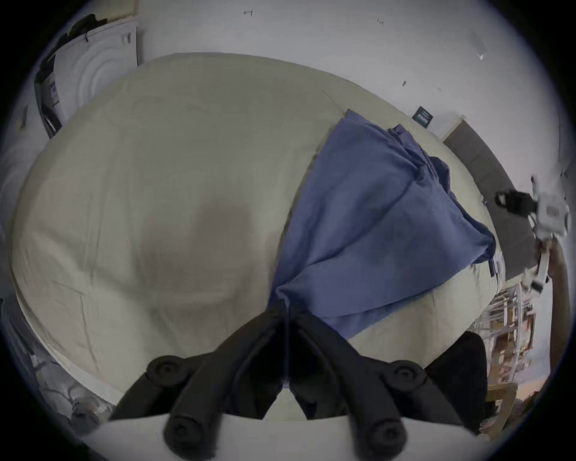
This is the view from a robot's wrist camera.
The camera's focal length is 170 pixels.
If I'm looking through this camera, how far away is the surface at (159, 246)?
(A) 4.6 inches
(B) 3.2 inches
A
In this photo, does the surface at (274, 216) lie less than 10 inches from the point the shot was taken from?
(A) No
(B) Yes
B
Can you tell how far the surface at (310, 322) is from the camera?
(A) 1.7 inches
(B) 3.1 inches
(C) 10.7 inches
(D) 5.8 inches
B
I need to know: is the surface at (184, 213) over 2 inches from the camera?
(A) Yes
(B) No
A
